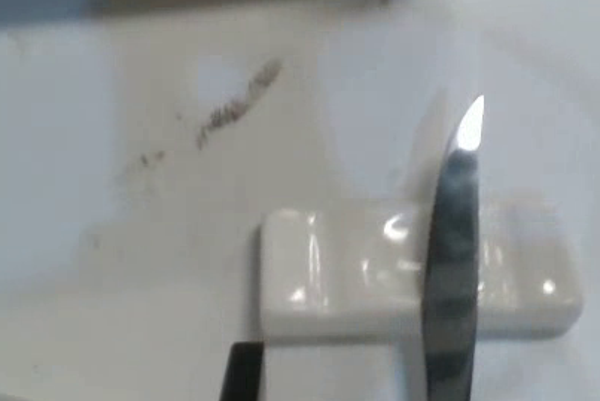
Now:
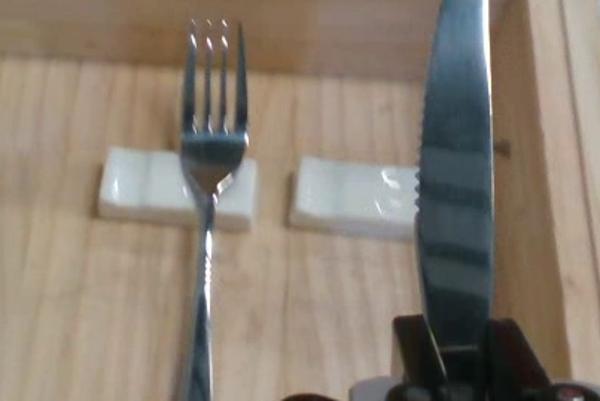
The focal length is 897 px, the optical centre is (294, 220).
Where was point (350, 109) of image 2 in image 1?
out of view
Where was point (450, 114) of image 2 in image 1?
moved
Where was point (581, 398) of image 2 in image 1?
on the gripper
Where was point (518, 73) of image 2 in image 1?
out of view
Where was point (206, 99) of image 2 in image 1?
out of view
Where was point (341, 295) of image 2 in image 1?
out of view
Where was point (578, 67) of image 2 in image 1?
out of view
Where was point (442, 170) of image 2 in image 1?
moved
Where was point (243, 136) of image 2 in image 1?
out of view
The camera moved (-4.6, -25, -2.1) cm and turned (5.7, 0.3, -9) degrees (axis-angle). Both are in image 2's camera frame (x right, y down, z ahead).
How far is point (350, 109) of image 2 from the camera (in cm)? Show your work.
In image 1: out of view, so can't triangulate
Estimated depth ≈ 48.5 cm
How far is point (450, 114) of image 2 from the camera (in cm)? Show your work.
In image 1: it moved, so can't triangulate
Estimated depth ≈ 17.7 cm
